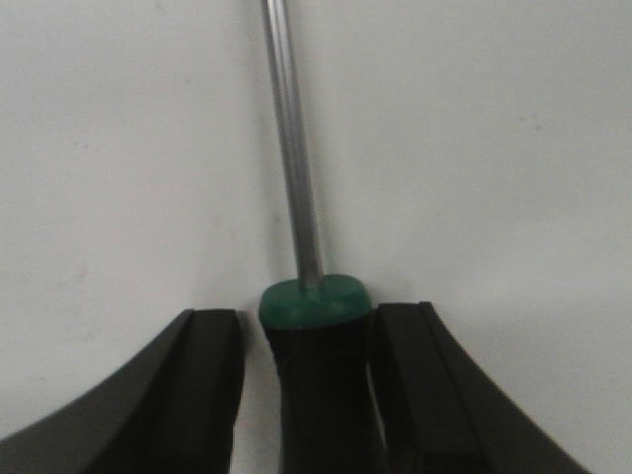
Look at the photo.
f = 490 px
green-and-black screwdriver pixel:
(321, 386)
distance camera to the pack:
pack not found
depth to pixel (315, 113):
12.4 cm
